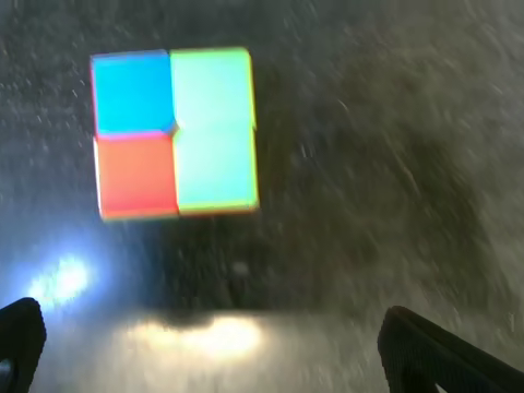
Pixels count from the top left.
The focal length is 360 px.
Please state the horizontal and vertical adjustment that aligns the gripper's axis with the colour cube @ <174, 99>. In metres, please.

Left 0.013 metres / up 0.049 metres

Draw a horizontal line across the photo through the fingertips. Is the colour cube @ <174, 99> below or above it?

Above

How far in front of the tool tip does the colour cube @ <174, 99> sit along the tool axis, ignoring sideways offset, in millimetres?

About 39 millimetres

